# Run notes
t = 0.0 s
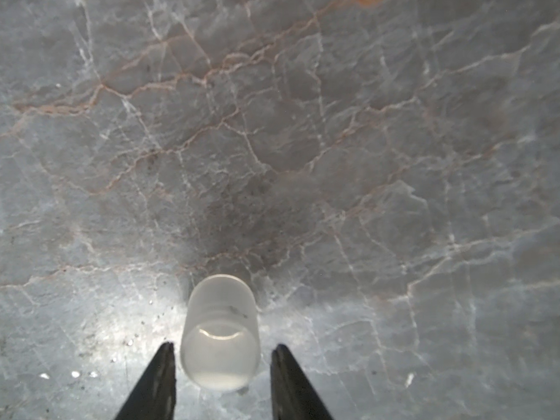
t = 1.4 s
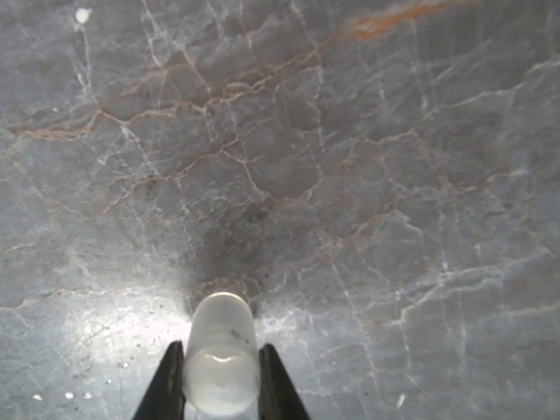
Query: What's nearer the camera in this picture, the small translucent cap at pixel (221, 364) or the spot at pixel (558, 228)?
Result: small translucent cap at pixel (221, 364)
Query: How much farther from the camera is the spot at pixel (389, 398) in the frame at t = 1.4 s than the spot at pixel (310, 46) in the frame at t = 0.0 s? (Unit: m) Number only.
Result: 0.042
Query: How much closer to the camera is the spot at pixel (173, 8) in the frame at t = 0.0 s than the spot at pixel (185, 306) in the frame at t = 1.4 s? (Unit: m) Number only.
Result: 0.024
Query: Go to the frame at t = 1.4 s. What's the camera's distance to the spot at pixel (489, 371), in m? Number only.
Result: 0.135
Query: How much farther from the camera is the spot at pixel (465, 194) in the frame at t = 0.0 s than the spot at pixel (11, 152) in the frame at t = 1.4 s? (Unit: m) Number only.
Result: 0.035
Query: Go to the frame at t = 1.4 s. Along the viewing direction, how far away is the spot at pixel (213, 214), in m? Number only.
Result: 0.096
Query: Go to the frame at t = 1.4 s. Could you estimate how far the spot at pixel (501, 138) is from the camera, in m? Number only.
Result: 0.107
